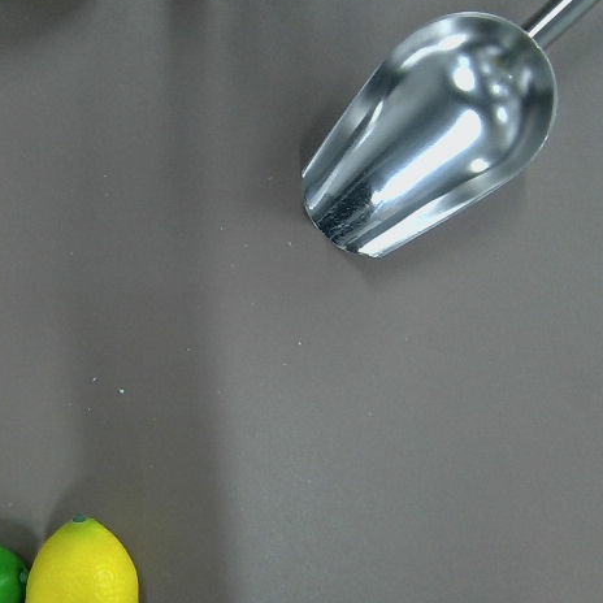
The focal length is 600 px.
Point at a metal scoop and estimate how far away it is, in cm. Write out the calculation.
Position in the image: (428, 137)
Endpoints: (404, 40), (528, 164)
Apparent size = √((528 - 404)² + (164 - 40)²) = 175 px
Real size ≈ 9.7 cm
Distance from the camera = focal length × real size / apparent size = 600 × 9.7 / 175 = 33.3 cm
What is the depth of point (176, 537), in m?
0.384
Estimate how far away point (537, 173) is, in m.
0.360
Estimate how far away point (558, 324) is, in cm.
36.0
